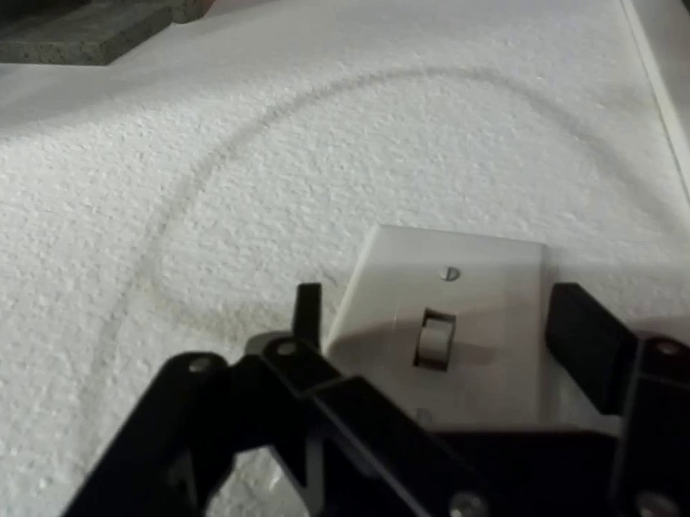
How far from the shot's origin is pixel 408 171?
0.256 meters

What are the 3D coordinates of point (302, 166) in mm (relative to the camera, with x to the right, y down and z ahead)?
(-21, -46, 267)

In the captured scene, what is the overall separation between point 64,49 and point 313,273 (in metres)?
0.336

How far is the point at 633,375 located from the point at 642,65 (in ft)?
0.979

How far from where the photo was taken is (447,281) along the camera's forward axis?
189 millimetres

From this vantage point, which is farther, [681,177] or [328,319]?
[681,177]

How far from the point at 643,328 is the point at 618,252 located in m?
0.039

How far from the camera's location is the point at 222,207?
9.57 inches

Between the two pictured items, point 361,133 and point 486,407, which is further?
point 361,133

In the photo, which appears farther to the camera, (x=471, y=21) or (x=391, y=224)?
(x=471, y=21)

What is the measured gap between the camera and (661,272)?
7.48 inches

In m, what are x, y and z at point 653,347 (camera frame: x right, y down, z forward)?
(0.070, 0.020, 0.120)

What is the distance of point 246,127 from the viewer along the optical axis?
0.306 m

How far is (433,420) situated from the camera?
5.78 inches

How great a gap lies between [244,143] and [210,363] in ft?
0.659

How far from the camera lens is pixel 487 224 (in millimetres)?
219

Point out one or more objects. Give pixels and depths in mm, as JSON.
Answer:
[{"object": "off-white wall", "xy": [310, 180], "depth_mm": 256}, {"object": "switch", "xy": [435, 340], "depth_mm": 164}]

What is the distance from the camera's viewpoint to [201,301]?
196 mm
